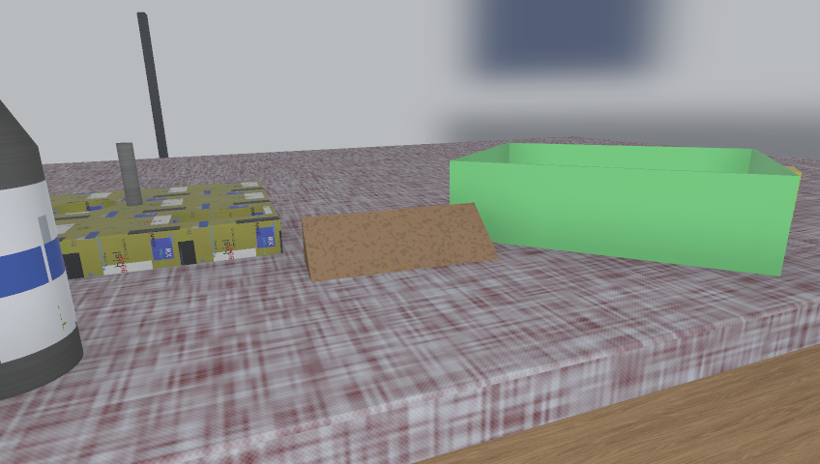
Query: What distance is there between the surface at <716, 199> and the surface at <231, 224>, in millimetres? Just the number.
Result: 319
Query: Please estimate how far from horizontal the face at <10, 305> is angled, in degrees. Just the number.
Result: 90
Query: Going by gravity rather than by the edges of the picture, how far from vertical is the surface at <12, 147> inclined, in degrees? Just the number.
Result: 22
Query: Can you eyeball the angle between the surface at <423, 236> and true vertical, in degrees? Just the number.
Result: 54
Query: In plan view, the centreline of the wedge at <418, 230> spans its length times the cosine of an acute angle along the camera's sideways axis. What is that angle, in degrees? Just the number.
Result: 18
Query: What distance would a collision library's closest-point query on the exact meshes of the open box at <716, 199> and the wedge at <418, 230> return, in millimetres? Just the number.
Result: 6
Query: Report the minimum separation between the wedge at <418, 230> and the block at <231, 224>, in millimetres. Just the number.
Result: 28
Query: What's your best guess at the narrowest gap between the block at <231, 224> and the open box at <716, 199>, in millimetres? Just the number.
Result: 131
